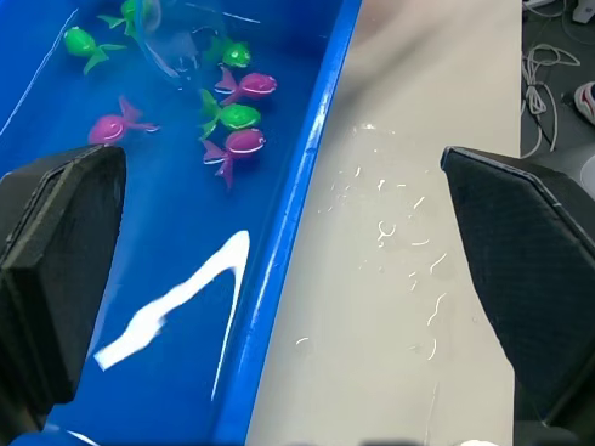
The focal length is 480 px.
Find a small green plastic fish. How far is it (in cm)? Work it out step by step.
Location: (237, 117)
Edges: (205, 114), (259, 112)
Size in the image = √((259 − 205)² + (114 − 112)²) = 54 px
True size ≈ 3.3 cm
Distance = focal length × true size ÷ size in the image = 480 × 3.3 ÷ 54 = 29.3 cm
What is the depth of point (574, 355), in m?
0.06
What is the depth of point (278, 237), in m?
0.20
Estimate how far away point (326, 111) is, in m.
0.23
